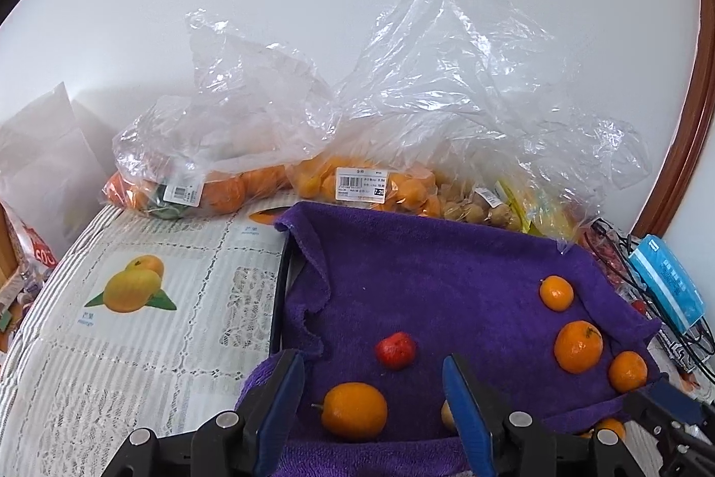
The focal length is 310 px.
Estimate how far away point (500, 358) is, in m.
0.22
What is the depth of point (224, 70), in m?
0.18
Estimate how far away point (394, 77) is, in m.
0.19
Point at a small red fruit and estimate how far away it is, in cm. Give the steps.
Position in the image: (395, 351)
Opposite edges: (378, 361), (415, 342)
Span in the image = √((415 − 378)² + (361 − 342)²) = 42 px
True span ≈ 2.5 cm
Depth = focal length × true span ÷ span in the image = 310 × 2.5 ÷ 42 = 18.5 cm
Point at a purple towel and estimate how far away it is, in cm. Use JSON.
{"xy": [430, 277], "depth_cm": 27.1}
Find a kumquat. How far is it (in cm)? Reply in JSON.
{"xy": [354, 410], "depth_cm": 14.1}
